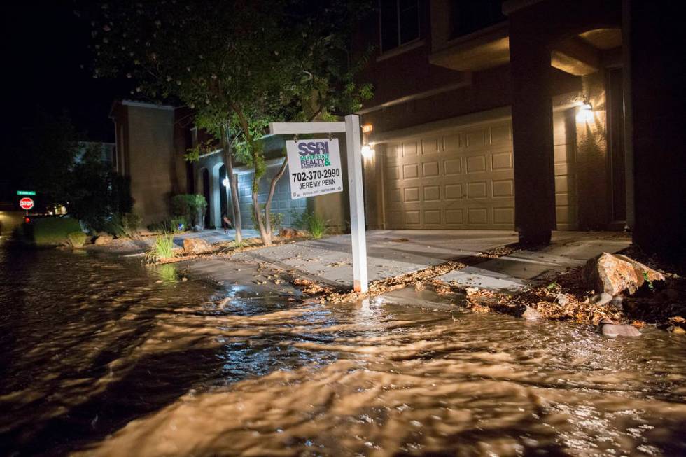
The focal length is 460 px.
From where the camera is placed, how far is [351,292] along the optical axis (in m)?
5.79

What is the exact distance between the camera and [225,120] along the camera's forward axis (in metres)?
11.5

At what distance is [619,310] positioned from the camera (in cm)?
443

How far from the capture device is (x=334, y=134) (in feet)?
47.0

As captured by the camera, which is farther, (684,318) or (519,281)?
(519,281)

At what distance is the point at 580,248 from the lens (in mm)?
7363

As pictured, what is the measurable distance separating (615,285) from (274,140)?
1302cm

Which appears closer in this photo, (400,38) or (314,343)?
(314,343)

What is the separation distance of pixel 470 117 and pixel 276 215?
651 cm

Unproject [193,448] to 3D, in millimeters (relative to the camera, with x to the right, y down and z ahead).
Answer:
(-741, 1094, 2275)

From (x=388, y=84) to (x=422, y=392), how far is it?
37.7 feet

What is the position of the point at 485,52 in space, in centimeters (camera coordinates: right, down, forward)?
(313, -386, 1009)

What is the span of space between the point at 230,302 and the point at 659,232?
5620 mm

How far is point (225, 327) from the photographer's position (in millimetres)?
4562

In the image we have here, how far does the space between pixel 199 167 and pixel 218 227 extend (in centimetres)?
313

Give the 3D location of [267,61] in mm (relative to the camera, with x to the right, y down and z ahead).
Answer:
(-1602, -3562, 9766)

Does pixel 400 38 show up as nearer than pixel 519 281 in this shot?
No

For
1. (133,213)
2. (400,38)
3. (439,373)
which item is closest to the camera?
(439,373)

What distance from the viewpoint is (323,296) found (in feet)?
19.2

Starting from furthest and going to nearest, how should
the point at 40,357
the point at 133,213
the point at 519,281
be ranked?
the point at 133,213
the point at 519,281
the point at 40,357

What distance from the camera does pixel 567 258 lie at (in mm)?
6707

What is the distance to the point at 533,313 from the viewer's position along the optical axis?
14.6 feet

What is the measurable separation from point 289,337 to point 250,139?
7704 millimetres
